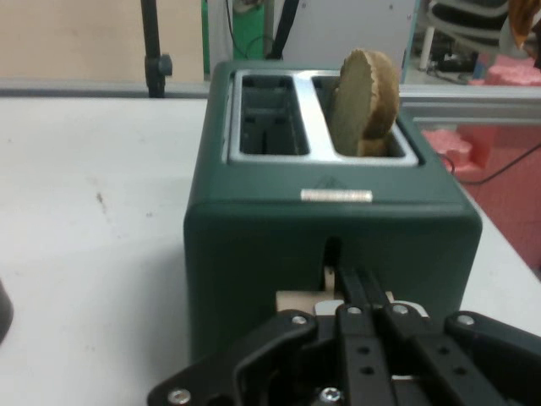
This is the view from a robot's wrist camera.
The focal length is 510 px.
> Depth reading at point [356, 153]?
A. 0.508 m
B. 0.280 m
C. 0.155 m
B
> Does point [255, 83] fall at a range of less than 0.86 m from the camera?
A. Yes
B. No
A
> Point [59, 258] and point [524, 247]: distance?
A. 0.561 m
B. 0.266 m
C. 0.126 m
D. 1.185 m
D
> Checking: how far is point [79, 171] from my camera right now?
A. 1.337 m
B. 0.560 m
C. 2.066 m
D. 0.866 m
B
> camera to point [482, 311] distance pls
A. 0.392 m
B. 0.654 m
A
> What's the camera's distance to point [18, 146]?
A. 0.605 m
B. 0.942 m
A
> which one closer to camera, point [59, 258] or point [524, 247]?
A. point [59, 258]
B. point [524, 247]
A
